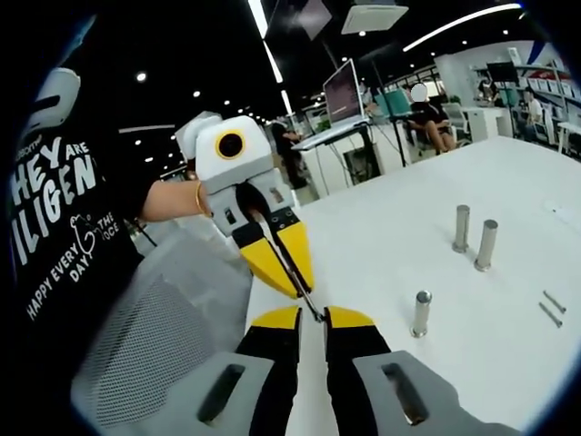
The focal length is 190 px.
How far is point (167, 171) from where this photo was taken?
4.312 metres

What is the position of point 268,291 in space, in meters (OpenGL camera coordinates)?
(-0.037, -0.119, -0.298)

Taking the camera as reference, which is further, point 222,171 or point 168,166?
point 168,166

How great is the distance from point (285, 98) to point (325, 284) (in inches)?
213.83

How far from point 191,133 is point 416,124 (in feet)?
8.099

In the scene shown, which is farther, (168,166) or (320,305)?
(168,166)

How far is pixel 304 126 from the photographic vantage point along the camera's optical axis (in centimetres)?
424.6

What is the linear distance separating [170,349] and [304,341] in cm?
16.7

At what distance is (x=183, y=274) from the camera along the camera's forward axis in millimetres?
258

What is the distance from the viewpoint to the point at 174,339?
0.571ft

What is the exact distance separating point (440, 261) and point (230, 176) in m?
0.274

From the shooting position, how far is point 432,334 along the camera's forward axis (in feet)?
0.407

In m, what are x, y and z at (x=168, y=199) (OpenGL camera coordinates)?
(-0.217, 0.034, -0.293)

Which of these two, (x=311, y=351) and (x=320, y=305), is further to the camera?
(x=320, y=305)

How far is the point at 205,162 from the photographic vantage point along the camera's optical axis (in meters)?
0.159

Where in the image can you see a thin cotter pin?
(313, 305)

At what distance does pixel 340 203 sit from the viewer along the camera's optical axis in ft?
1.587

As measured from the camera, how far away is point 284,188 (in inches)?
6.87
